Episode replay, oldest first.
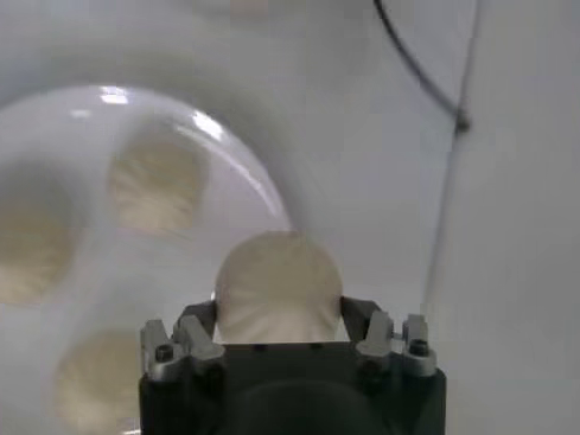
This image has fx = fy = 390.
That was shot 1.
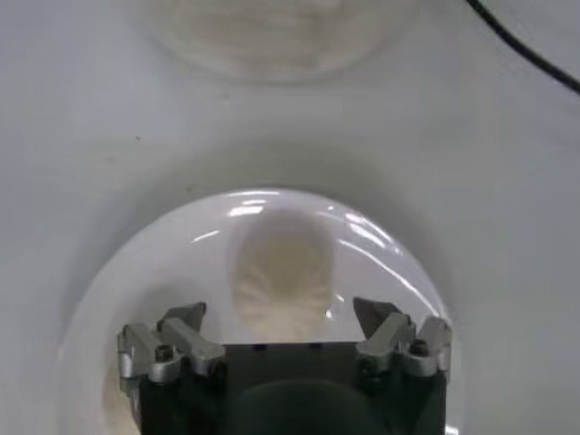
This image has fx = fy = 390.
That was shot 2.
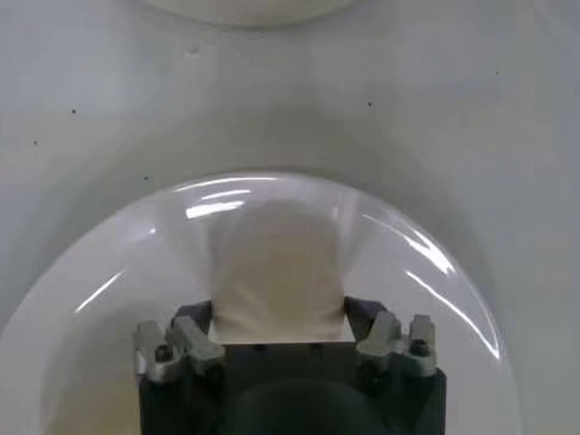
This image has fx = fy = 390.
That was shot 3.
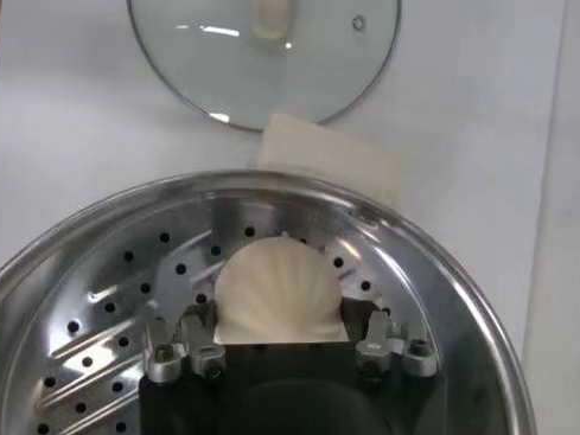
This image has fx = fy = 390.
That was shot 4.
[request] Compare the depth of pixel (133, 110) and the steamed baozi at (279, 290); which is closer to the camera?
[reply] the steamed baozi at (279, 290)
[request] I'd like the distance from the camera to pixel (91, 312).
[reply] 23.5 centimetres
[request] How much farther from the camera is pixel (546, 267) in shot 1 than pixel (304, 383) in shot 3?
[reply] 38.7 centimetres
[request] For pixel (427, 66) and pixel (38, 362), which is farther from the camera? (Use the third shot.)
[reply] pixel (427, 66)
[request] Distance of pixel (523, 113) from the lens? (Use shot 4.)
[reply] 45.5 centimetres
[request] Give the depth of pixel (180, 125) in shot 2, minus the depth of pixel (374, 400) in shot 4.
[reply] 19.3 centimetres
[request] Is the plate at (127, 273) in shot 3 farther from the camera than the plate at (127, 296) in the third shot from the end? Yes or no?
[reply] no
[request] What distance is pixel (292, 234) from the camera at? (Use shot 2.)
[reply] 31.8 centimetres
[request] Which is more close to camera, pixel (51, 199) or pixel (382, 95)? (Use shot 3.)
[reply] pixel (51, 199)
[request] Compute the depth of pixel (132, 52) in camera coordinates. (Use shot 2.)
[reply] 33.1 centimetres
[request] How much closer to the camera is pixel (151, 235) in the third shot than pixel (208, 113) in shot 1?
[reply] 14.4 centimetres
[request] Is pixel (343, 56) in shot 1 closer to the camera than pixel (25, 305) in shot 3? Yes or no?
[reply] no
